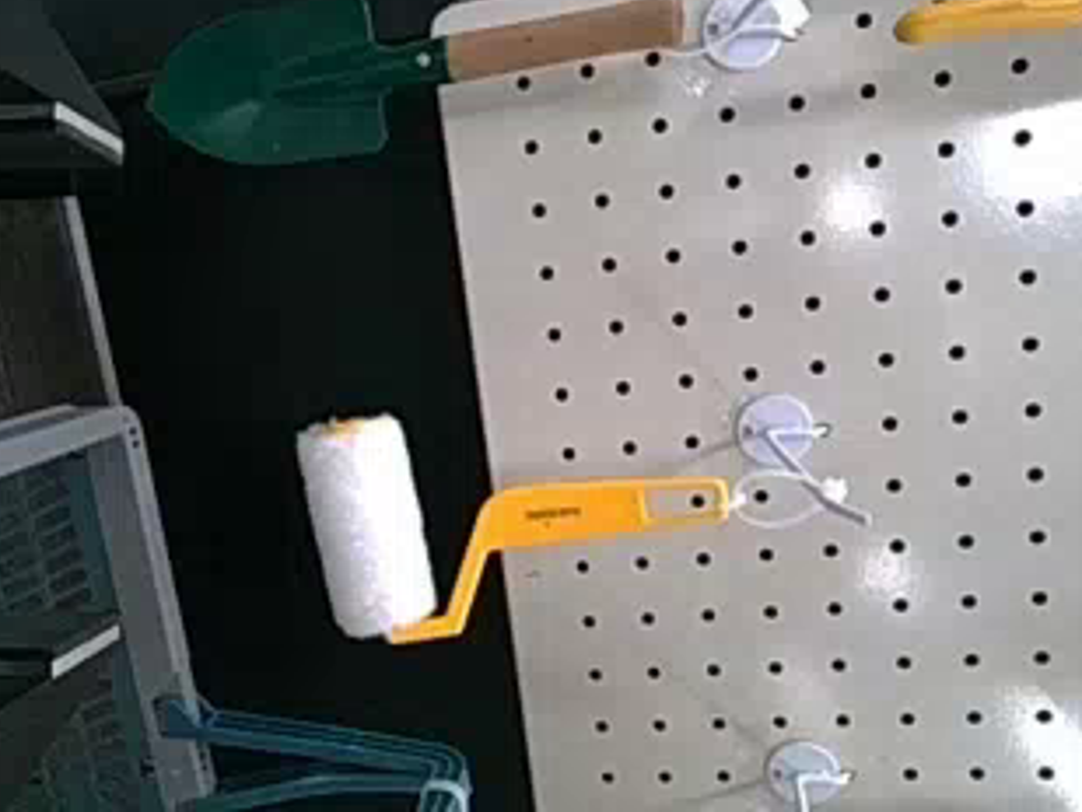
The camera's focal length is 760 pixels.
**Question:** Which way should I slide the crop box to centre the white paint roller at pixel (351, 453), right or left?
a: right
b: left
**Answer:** b

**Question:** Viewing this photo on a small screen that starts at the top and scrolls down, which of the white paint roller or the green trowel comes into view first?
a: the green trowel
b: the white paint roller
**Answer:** a

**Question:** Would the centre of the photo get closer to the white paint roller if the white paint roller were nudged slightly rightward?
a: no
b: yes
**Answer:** b

